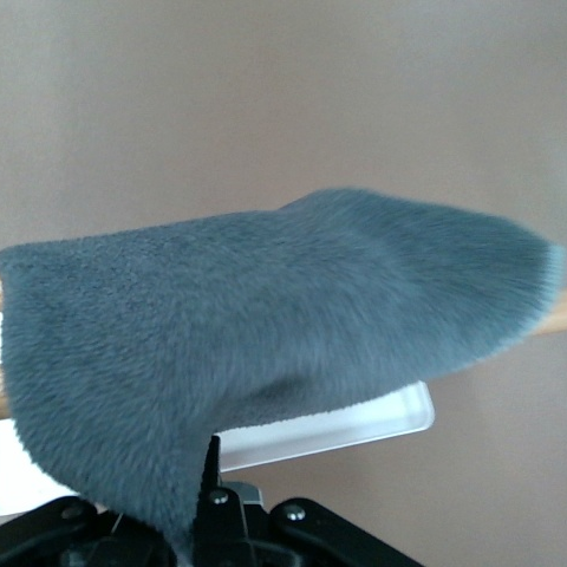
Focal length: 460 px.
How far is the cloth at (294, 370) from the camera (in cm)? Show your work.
Actual span ~ 14.4 cm
Endpoints: (15, 421), (533, 328)
Span in the image = sqrt((533 - 15)**2 + (421 - 328)**2) = 526 px
Depth = focal length * actual span / span in the image = 460 * 14.4 / 526 = 12.6 cm
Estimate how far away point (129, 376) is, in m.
0.11
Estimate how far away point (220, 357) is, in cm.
11.9
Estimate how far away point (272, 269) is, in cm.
13.8
